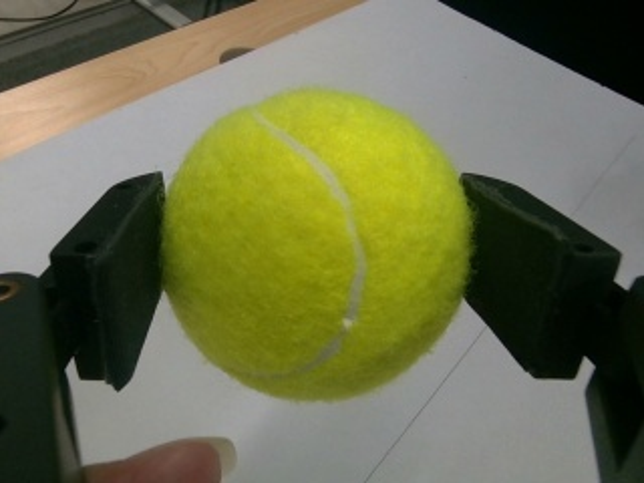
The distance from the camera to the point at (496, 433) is 23.4 cm.
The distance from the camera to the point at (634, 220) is 35.6 cm.
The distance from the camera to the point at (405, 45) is 45.8 cm.
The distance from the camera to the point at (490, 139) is 38.4 cm.
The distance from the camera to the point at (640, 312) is 7.2 cm.
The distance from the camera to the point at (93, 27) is 154.4 cm.
